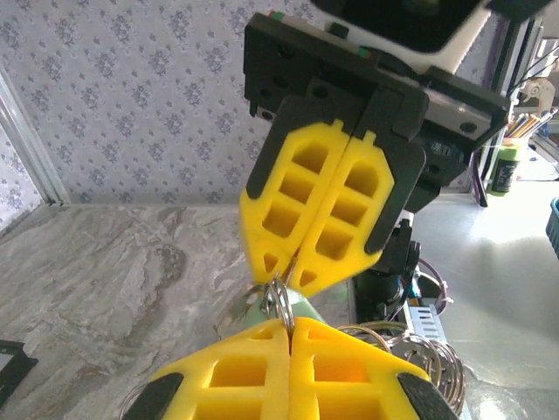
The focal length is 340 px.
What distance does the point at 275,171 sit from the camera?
0.373 ft

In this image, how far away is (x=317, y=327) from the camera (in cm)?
8.2

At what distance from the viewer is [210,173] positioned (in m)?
0.819

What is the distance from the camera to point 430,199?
6.22 inches

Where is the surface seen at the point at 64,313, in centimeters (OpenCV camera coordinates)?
(-35.1, 16.4, 54.2)

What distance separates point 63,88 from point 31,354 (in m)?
0.539

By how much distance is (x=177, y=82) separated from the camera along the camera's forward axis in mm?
702

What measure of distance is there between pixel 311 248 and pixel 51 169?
94.5 cm

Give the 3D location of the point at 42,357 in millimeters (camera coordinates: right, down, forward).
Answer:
(-342, 208, 480)

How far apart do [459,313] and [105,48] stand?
0.795 m

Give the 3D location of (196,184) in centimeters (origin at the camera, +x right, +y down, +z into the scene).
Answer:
(-21.2, -6.4, 83.9)

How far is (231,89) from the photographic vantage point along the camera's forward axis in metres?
0.700

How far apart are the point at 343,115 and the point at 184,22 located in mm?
642

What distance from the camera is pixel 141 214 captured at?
0.757 meters

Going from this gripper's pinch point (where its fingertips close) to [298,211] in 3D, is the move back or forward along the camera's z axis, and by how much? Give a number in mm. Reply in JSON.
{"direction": "forward", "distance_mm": 20}

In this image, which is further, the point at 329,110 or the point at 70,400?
the point at 70,400

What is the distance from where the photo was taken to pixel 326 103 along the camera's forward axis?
117 millimetres

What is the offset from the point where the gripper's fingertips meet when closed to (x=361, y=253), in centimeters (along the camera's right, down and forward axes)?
(2.4, -2.1, 2.1)

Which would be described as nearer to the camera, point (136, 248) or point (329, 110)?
point (329, 110)

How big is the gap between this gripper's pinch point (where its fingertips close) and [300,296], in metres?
0.022

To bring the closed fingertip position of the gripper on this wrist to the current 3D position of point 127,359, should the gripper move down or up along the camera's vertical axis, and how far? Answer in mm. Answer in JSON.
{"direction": "down", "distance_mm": 170}

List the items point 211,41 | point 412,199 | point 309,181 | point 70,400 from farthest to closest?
1. point 211,41
2. point 70,400
3. point 412,199
4. point 309,181

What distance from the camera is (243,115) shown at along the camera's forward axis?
0.728 metres

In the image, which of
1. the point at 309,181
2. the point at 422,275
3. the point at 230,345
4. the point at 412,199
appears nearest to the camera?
the point at 230,345

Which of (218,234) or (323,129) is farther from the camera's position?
(218,234)

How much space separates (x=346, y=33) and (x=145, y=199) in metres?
0.844

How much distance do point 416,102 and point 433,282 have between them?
49.9cm
